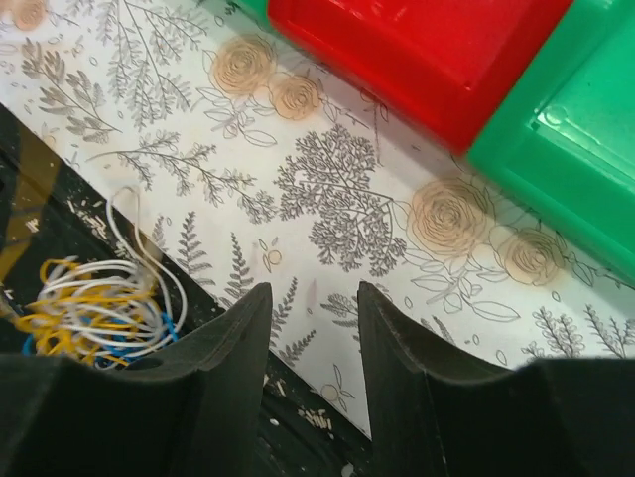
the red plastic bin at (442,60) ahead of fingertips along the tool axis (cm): 7.5
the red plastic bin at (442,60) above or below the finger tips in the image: above
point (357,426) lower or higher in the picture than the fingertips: lower
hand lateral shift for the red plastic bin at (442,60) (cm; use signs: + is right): +5.1
